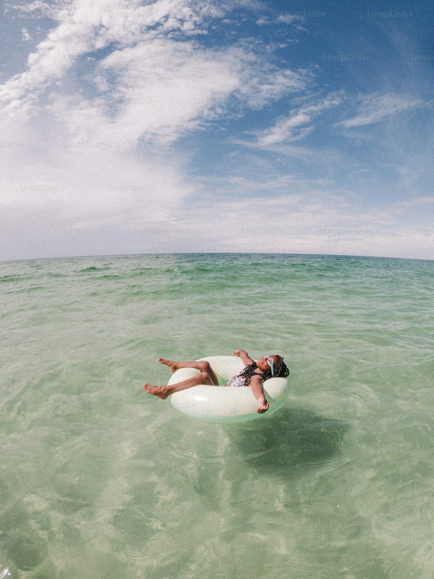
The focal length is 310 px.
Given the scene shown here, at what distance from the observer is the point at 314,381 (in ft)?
19.6

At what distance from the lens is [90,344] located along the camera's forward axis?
7.86 m

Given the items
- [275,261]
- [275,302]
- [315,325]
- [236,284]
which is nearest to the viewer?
[315,325]

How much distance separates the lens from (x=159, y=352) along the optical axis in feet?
24.3

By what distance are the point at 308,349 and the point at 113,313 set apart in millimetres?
6896

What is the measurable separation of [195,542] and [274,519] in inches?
33.0

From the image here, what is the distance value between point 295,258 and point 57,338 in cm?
6048

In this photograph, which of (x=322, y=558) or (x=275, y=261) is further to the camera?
(x=275, y=261)

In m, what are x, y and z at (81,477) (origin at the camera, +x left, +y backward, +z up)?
(1.65, -3.75, -2.28)

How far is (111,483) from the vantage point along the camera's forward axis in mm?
3680

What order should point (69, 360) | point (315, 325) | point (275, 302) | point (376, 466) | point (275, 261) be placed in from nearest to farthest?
point (376, 466) < point (69, 360) < point (315, 325) < point (275, 302) < point (275, 261)

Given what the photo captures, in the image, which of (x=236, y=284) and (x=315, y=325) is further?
(x=236, y=284)

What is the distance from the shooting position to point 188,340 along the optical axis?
813 cm

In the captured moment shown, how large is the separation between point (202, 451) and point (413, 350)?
5.75 m

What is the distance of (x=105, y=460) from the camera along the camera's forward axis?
13.2 ft

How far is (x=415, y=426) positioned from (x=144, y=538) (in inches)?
156

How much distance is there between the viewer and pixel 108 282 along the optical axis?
776 inches

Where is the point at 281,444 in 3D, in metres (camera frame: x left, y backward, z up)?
(-0.89, -4.29, -2.15)

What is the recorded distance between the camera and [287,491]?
356cm

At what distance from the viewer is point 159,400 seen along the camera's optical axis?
17.8 ft

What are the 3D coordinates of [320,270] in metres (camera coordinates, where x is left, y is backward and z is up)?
(-9.58, -28.53, 1.76)

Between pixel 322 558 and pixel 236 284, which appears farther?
pixel 236 284

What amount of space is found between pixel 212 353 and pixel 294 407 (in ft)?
8.79
